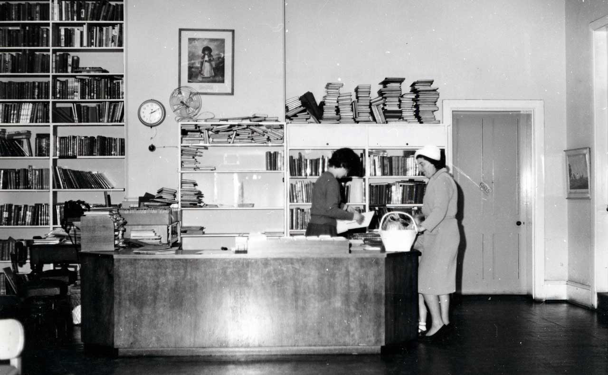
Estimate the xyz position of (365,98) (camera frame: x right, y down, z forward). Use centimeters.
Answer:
(72, -105, 644)

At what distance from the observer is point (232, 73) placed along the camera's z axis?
6.59 meters

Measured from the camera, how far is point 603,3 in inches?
237

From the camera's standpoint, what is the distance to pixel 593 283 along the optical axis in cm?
615

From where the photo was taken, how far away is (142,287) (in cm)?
403

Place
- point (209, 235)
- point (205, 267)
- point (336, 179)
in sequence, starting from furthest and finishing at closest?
1. point (209, 235)
2. point (336, 179)
3. point (205, 267)

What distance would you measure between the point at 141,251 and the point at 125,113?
2908mm

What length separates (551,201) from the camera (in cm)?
681

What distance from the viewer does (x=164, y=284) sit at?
403 centimetres

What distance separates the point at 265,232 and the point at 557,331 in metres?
3.27

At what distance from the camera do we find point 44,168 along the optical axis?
651 cm

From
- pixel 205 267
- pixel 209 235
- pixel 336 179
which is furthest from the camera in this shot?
pixel 209 235

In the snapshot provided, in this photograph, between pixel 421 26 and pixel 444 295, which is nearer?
pixel 444 295

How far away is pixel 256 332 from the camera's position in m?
4.04

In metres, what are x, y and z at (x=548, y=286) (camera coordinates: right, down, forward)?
(3.04, 1.23, 6.75)

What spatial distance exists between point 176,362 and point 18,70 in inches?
179

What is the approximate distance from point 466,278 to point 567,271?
1.22 m

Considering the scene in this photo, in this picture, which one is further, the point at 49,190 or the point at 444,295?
the point at 49,190

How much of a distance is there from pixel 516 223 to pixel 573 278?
37.4 inches

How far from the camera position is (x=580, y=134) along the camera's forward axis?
6488 millimetres

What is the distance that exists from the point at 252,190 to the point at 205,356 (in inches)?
114

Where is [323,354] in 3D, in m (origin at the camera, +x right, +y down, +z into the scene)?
(0.15, 1.26, 4.09)

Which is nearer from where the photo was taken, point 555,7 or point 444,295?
point 444,295
